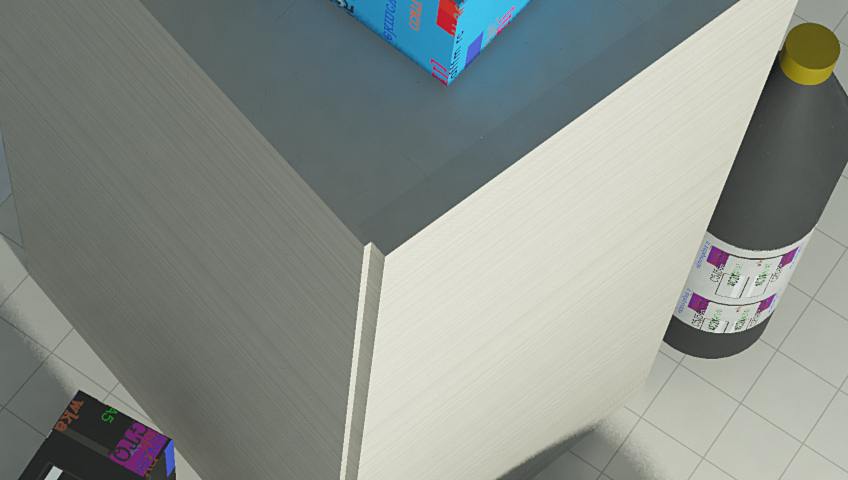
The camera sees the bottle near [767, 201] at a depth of 125 centimeters.
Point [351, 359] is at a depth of 99 centimeters.
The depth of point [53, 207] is 127 centimeters.
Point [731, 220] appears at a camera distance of 128 centimeters.
